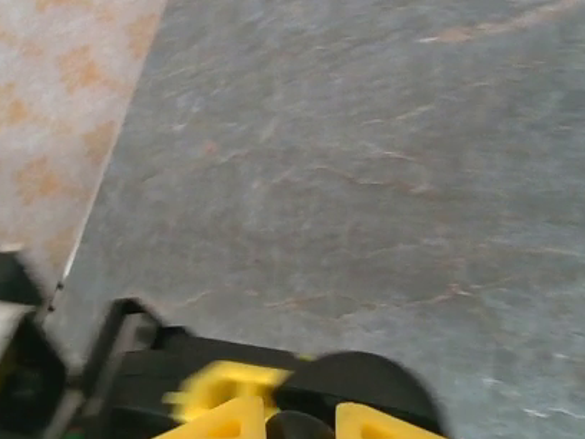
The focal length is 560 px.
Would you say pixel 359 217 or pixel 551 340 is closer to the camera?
pixel 551 340

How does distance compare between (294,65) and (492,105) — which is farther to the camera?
(294,65)

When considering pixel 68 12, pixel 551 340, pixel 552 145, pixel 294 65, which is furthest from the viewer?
pixel 68 12

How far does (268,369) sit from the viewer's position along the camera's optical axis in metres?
0.165

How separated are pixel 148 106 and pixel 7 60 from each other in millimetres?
166

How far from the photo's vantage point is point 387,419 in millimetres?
82

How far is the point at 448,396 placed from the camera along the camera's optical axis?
1.003 ft

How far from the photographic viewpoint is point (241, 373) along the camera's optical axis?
165 millimetres

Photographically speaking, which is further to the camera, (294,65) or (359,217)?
(294,65)

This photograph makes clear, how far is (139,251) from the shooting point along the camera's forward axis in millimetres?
548

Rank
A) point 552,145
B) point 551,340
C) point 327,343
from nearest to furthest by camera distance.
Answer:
point 551,340
point 552,145
point 327,343

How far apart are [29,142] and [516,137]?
552mm

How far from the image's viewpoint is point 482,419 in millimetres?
290

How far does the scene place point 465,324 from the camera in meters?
0.308

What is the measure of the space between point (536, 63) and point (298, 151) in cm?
18.0

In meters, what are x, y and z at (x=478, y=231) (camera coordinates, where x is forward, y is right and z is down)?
(0.315, 0.105, 0.007)

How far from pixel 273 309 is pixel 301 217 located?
70 mm

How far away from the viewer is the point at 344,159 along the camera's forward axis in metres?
0.395

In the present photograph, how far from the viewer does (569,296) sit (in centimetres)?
27.5

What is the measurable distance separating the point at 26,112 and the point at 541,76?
1.820 feet

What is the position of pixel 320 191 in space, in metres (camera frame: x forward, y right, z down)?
(0.404, 0.020, -0.020)

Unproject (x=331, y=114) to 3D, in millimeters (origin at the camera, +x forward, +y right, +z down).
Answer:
(413, 29, -78)

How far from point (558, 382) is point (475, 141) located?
141mm
